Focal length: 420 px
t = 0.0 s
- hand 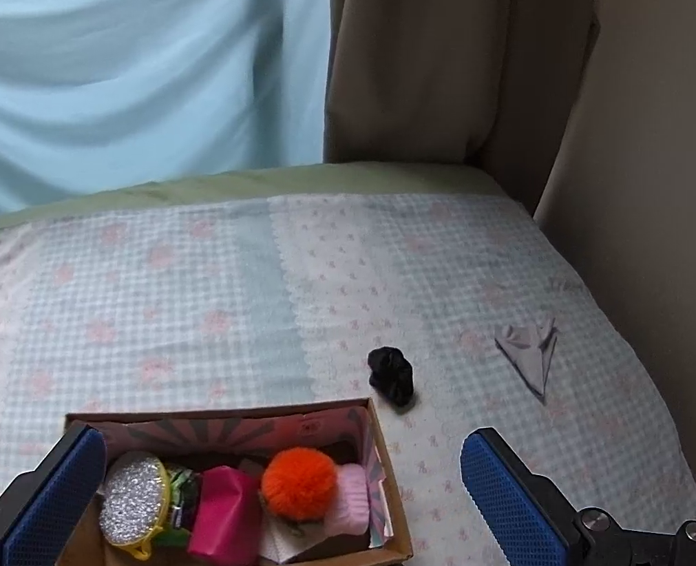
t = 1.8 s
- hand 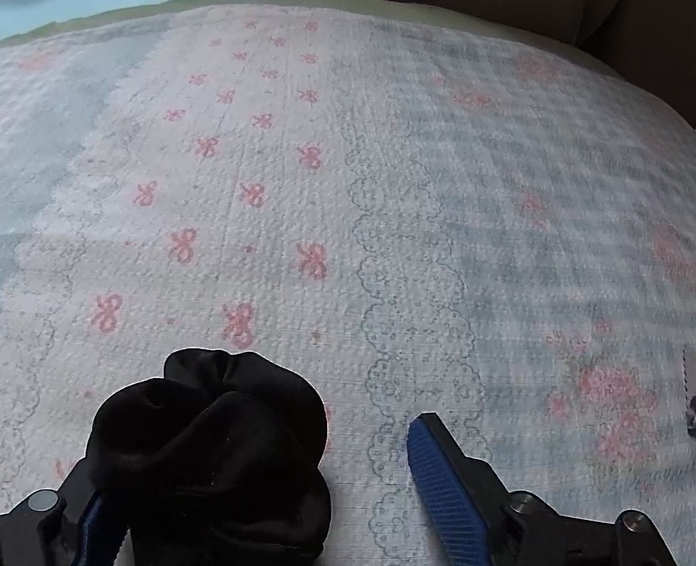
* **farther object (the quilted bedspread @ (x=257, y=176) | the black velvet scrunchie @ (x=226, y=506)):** quilted bedspread
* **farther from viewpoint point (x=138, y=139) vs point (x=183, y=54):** point (x=183, y=54)
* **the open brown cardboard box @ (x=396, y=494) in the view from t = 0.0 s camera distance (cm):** 35
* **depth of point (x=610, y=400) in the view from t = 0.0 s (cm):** 55
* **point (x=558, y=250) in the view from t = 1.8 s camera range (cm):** 17
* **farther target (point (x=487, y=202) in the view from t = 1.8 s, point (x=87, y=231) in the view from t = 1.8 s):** point (x=487, y=202) in the view from t = 1.8 s
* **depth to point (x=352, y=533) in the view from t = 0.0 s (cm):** 39
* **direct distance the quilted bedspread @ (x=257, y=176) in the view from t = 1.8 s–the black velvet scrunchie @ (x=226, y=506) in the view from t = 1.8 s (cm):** 14
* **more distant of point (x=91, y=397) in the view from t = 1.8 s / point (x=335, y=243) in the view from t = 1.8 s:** point (x=335, y=243) in the view from t = 1.8 s
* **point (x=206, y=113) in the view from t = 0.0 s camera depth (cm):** 94
